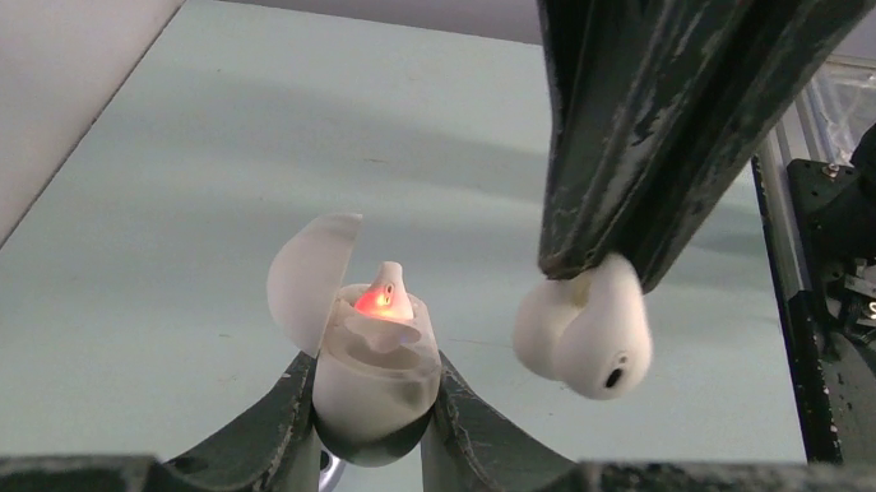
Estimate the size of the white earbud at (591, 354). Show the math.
True span ≈ 1.9 cm
Edge pixels: (563, 280), (608, 399)
Span in the image = sqrt((608 - 563)^2 + (399 - 280)^2) = 127 px
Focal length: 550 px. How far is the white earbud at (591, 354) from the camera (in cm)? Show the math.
Distance from the camera = focal length * true span / span in the image = 550 * 1.9 / 127 = 8.2 cm
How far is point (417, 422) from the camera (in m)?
0.105
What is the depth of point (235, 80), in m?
0.643
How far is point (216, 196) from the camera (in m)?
0.545
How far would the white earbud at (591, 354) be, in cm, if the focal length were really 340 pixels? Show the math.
Distance from the camera = focal length * true span / span in the image = 340 * 1.9 / 127 = 5.1 cm
